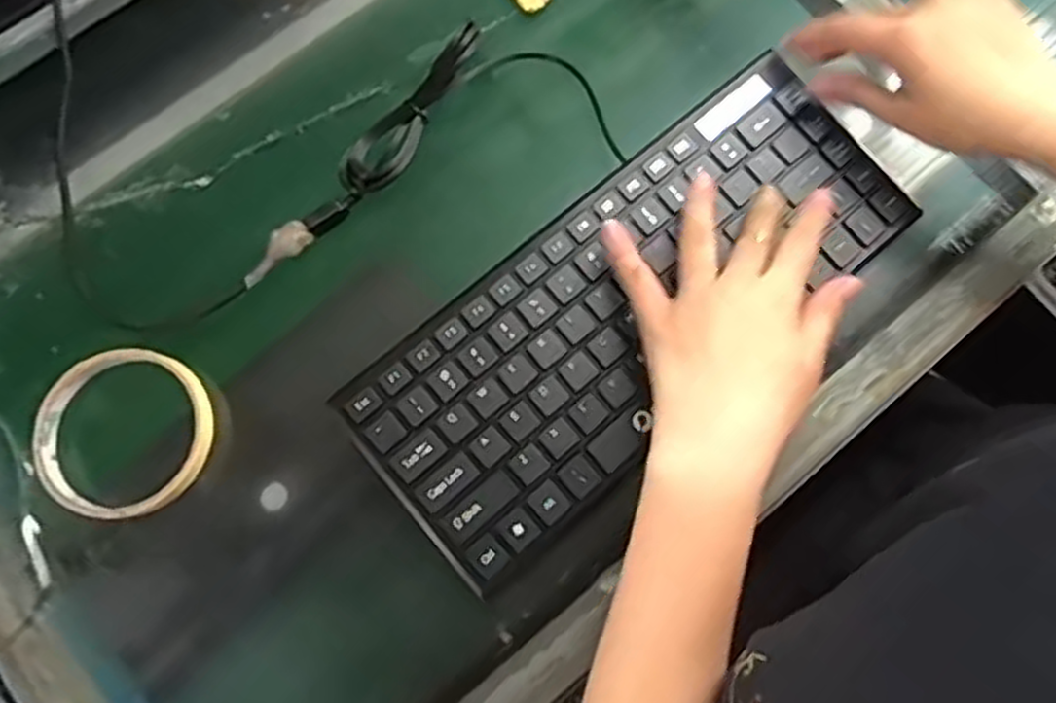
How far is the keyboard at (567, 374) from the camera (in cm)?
40.1
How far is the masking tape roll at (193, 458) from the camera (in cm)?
39.5
